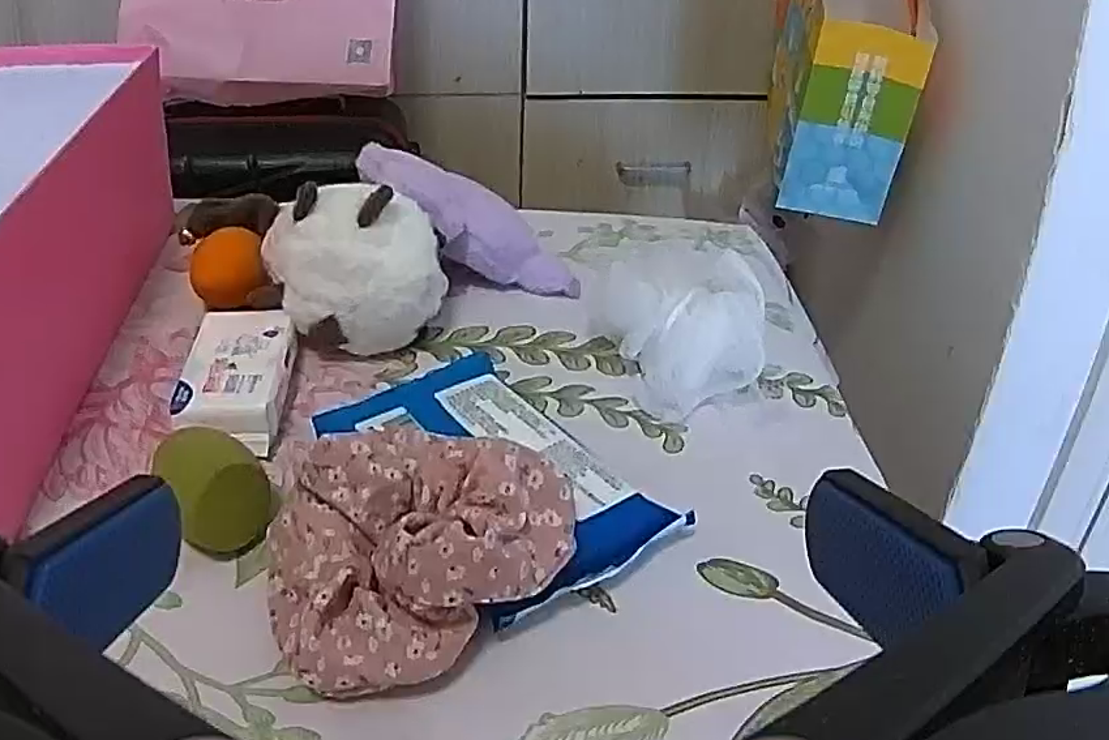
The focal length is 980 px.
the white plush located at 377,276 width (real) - 7.2 centimeters
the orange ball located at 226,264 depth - 45.7 centimeters
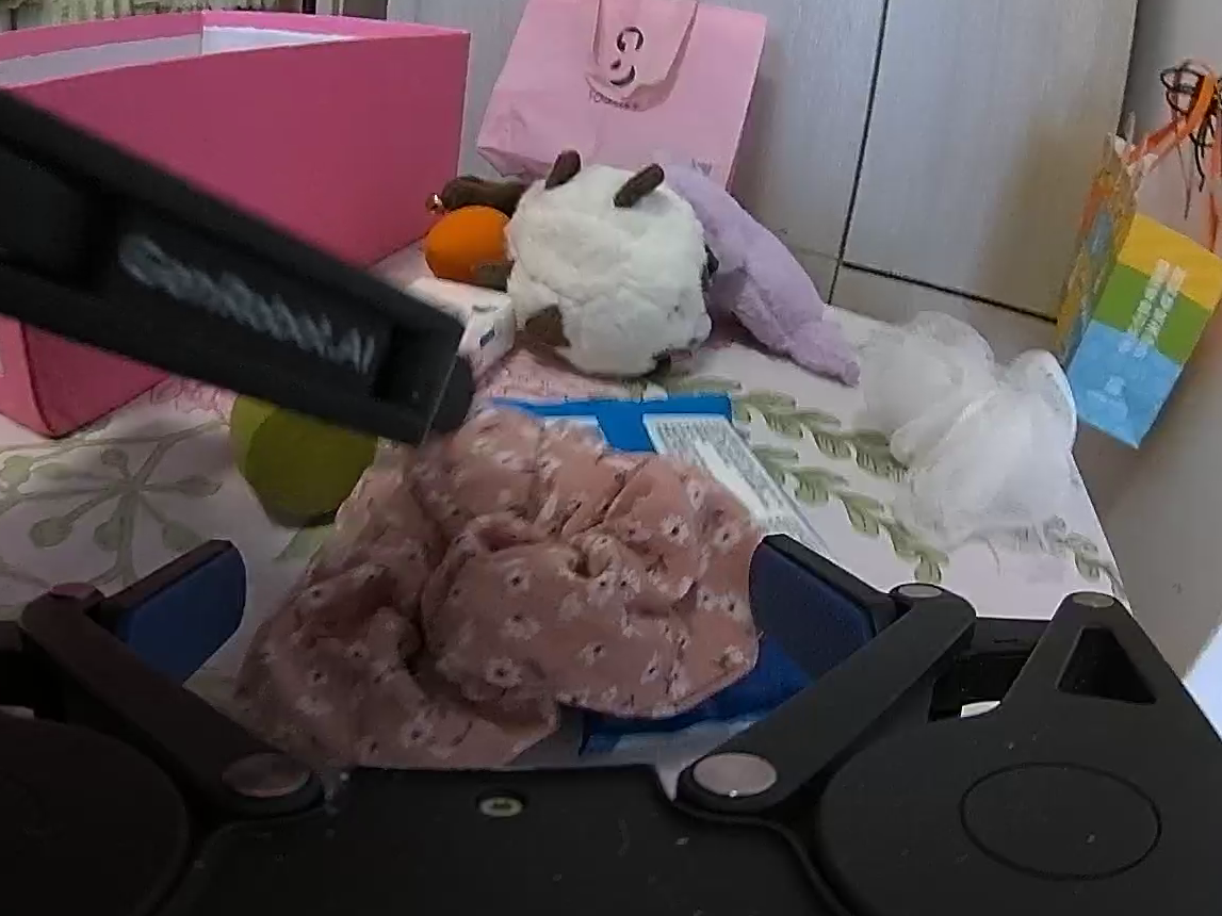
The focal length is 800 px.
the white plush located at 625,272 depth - 27.3 centimeters
